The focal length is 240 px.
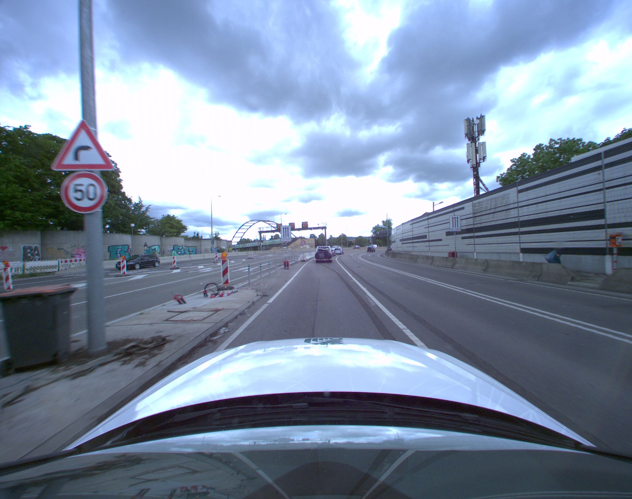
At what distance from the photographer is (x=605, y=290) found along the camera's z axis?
26.3 ft

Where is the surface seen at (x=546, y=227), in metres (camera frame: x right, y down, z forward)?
(11.20, -0.99, 11.74)

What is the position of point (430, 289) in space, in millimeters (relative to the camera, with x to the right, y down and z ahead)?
(4206, 1548, 9030)

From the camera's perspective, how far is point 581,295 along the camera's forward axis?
739cm

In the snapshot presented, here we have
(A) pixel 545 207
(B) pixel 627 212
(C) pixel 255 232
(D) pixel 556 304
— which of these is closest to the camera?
(D) pixel 556 304

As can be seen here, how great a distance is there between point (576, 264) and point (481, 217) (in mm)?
6640

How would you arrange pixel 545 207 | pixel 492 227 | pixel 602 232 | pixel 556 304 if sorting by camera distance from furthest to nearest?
1. pixel 492 227
2. pixel 545 207
3. pixel 602 232
4. pixel 556 304

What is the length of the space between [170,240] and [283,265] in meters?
27.7

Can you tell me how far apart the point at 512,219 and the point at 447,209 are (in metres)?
7.27

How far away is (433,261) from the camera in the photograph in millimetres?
21115

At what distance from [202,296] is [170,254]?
38.4 m

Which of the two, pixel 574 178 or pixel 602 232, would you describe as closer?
pixel 602 232

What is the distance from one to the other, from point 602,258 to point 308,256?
30.6 meters

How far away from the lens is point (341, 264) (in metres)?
24.3

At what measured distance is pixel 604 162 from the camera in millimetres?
9174

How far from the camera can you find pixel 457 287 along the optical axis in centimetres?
936

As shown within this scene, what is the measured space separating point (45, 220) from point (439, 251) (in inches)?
1523

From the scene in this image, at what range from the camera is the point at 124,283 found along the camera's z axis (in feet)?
43.4

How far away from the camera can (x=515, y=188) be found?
13.5m

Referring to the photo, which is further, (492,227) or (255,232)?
(255,232)

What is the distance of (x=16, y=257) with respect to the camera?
888 inches

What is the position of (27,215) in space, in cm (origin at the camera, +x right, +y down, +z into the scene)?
(-2697, -291, 2175)
